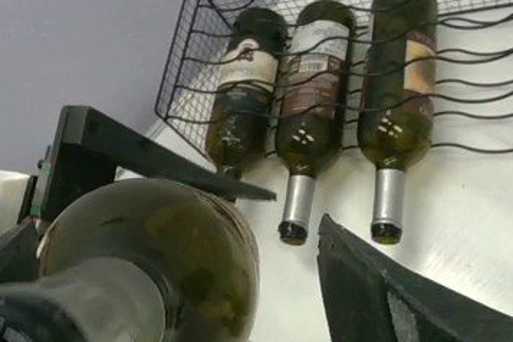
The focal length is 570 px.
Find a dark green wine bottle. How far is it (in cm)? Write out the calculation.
Pixel: (240, 121)
Opposite edges: (217, 86), (272, 97)
Apparent span = √((272 − 217)² + (97 − 86)²) = 56 px
Real span ≈ 6.7 cm
Depth = focal length × real span ÷ apparent span = 570 × 6.7 ÷ 56 = 68.2 cm
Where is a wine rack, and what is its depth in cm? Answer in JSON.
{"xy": [495, 121], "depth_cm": 58.0}
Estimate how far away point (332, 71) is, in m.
0.615
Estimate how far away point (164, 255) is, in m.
0.162
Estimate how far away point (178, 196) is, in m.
0.178
